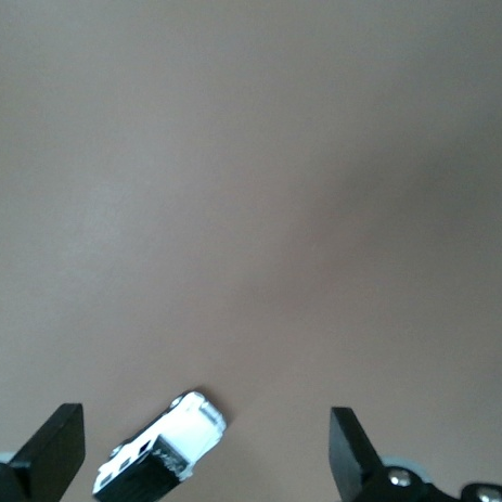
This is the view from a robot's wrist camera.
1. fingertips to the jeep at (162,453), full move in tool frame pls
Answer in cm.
left by 5.3 cm; down by 12.7 cm; forward by 18.3 cm
